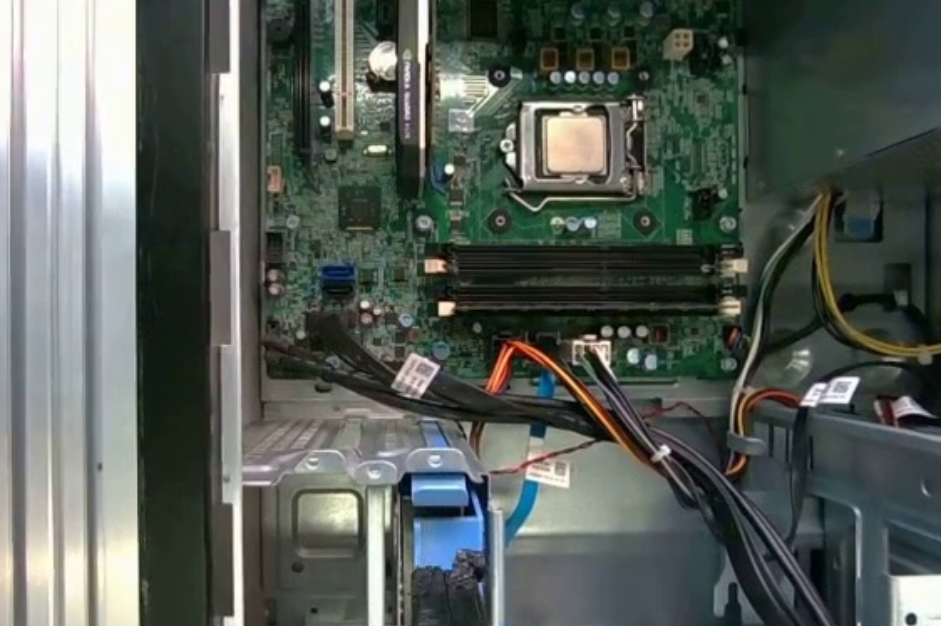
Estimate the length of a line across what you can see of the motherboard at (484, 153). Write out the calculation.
Actual size ≈ 24.3 cm
Edge pixels: (265, 153), (739, 153)
Apparent size = 739 - 265 = 474 px
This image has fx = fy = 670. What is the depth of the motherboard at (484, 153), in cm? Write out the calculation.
Distance from the camera = focal length · actual size / apparent size = 670 · 24.3 / 474 = 34.3 cm
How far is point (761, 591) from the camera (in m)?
0.24
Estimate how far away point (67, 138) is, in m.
0.35
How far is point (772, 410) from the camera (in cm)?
30.4
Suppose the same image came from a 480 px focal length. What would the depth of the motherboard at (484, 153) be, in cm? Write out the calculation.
Distance from the camera = focal length · actual size / apparent size = 480 · 24.3 / 474 = 24.6 cm
